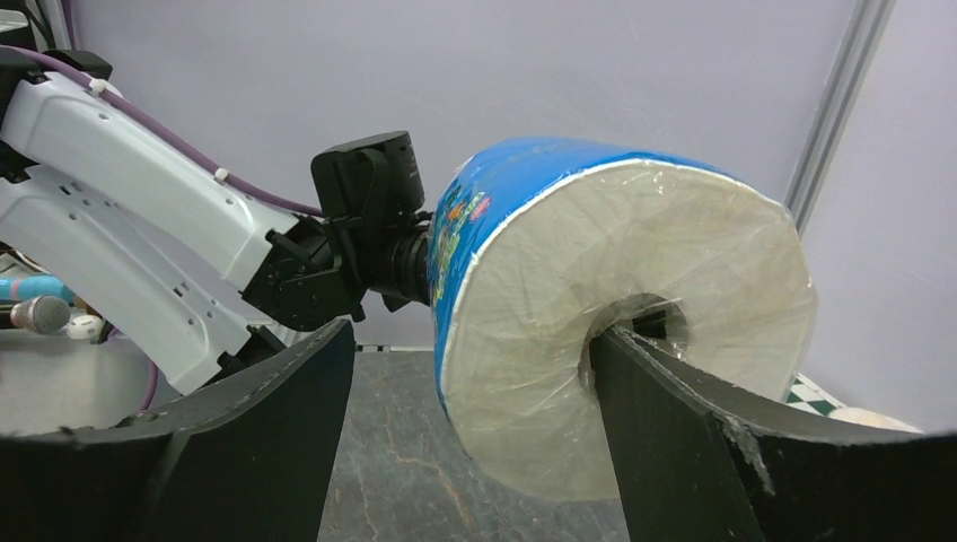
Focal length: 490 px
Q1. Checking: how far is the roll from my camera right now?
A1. 118 millimeters

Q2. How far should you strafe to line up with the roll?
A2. right 30 millimeters

